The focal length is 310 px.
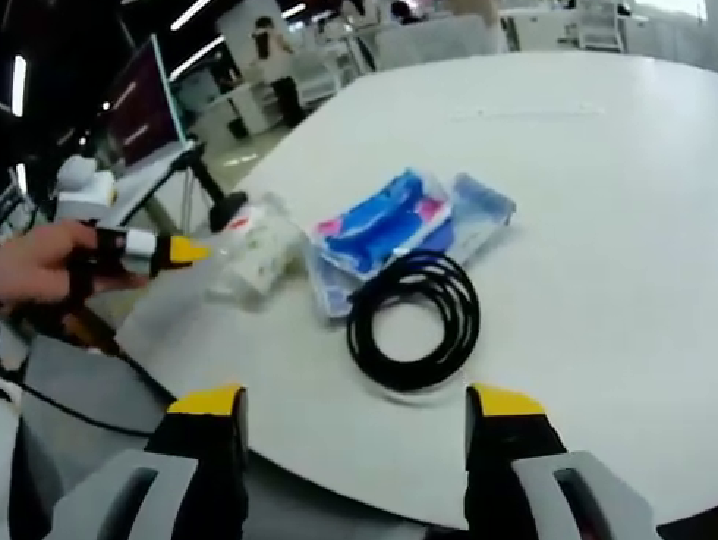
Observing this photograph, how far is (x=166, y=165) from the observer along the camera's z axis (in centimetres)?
46.0

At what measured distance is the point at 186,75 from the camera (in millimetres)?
3610

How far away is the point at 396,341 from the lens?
9.73 inches

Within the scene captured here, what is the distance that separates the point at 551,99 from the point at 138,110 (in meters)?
0.850

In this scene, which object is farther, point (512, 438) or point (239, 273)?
point (239, 273)

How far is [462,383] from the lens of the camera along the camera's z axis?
20.3 cm

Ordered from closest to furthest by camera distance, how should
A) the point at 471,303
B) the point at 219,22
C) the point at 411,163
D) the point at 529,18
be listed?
the point at 471,303 < the point at 411,163 < the point at 529,18 < the point at 219,22

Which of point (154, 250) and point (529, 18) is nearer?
point (154, 250)

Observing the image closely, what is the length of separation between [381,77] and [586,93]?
0.725 meters

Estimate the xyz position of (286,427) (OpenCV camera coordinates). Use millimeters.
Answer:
(-57, 128, 223)

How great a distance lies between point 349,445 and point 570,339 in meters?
0.179

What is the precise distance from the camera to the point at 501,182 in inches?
13.26

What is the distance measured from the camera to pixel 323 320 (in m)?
0.290

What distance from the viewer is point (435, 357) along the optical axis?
0.216m

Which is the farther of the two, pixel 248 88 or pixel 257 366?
pixel 248 88

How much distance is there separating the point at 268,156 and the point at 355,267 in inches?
21.31

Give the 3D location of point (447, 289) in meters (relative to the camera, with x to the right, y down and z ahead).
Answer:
(0.072, 0.017, 0.247)

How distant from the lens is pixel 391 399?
0.704ft

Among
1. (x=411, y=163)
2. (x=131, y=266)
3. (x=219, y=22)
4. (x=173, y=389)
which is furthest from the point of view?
(x=219, y=22)

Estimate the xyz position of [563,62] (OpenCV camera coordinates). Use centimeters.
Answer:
(59.4, -57.2, 59.0)

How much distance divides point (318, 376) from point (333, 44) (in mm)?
3827

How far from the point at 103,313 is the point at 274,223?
173.3 cm

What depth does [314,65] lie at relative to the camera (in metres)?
2.659
